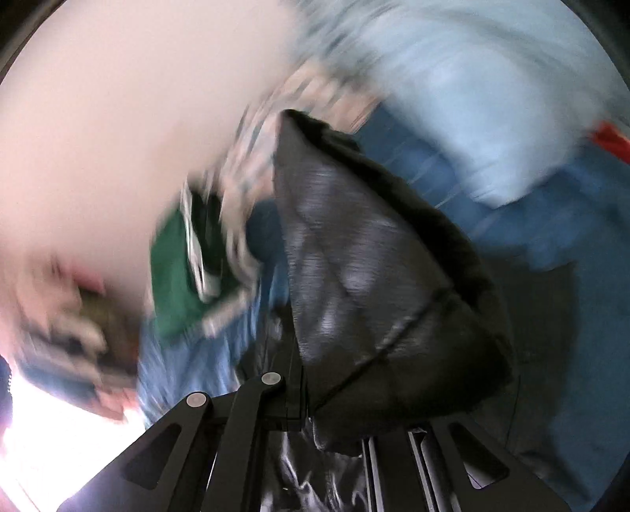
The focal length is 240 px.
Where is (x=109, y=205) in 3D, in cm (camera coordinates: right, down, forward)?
(-132.0, -40.9, 112.1)

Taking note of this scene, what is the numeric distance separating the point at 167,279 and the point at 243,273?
0.763 ft

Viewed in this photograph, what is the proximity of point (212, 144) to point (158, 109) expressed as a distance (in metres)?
0.384

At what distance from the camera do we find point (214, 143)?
110.6 cm

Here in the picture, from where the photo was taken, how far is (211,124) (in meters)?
1.020

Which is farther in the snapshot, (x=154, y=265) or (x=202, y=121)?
(x=202, y=121)

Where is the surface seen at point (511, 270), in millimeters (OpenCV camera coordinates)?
(241, 3, 218)

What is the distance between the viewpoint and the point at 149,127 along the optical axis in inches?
35.33

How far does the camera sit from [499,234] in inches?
9.47

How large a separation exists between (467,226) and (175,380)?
823mm

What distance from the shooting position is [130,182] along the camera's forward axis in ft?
3.554

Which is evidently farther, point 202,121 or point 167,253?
point 202,121

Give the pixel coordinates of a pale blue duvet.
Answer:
(491, 98)

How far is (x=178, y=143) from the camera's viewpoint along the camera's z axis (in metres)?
1.036

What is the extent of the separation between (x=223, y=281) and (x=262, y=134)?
56.2 cm

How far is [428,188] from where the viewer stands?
32.5 cm

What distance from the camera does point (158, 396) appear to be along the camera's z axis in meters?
0.666
